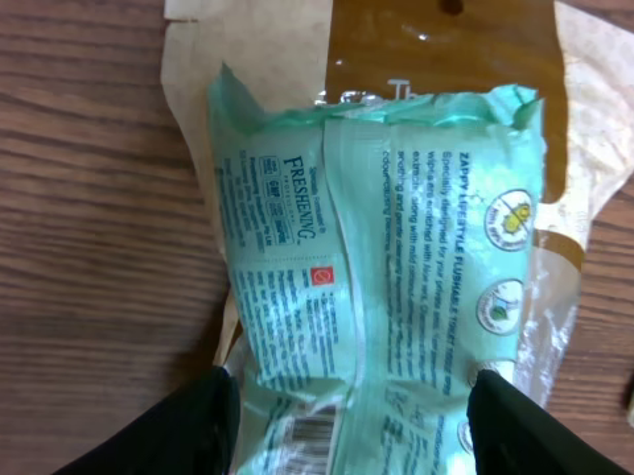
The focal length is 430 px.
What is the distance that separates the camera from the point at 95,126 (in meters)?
0.136

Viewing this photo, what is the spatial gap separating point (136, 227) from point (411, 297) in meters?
0.097

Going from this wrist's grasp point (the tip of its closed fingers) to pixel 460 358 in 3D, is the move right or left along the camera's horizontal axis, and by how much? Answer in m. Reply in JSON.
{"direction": "right", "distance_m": 0.026}

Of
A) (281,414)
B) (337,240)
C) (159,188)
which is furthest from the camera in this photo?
(159,188)

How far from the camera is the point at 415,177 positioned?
0.082 m

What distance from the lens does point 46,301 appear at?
15.0 centimetres

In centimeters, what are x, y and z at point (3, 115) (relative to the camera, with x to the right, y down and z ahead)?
(-9.2, -3.6, 13.3)

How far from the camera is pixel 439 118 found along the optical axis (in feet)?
0.278

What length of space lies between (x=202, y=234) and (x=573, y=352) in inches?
6.36

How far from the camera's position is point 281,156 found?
0.289ft

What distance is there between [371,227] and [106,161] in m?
0.094

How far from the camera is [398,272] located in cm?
9.3

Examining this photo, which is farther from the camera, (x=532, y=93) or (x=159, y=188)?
(x=159, y=188)

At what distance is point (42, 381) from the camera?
0.520 feet

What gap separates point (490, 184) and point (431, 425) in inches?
2.53

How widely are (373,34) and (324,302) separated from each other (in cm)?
6.9

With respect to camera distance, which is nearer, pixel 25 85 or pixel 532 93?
pixel 532 93

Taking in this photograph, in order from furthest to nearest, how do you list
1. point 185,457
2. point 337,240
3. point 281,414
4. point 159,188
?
point 159,188 > point 281,414 > point 337,240 > point 185,457

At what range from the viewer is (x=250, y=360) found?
12.2 cm

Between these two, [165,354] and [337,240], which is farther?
[165,354]

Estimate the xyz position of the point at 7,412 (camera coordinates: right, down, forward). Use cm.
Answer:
(-11.0, 6.2, 16.0)

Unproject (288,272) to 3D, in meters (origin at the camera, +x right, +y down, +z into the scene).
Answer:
(-0.006, 0.008, 0.101)

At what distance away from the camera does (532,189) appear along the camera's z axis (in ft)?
0.273

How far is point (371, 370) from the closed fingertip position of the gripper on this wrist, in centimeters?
2.0

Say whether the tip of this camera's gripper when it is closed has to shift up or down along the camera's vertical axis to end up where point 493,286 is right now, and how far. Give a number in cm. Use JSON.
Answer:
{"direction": "up", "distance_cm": 2.3}

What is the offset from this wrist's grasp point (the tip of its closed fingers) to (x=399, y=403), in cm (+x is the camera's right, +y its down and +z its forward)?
(1.6, 1.0, 1.8)

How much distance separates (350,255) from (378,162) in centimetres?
2.3
